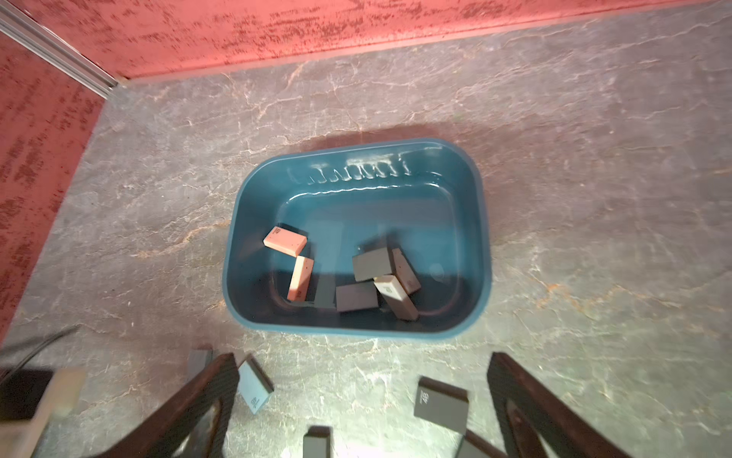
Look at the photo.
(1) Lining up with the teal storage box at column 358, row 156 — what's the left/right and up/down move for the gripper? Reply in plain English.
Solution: I'd say 0.5 centimetres left and 2.8 centimetres up.
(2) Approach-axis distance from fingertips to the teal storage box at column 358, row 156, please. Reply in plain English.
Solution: Close to 20.3 centimetres.
